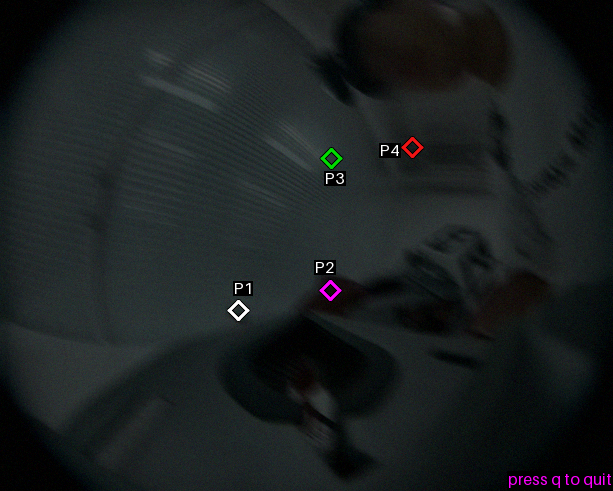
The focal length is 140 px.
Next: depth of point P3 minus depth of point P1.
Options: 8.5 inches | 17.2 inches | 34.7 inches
17.2 inches

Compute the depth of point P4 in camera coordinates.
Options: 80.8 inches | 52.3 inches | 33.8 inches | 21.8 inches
80.8 inches

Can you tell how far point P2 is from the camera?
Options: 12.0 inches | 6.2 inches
6.2 inches

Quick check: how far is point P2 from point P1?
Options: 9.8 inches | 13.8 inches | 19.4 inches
9.8 inches

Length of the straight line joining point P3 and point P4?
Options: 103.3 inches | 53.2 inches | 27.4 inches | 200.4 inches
103.3 inches

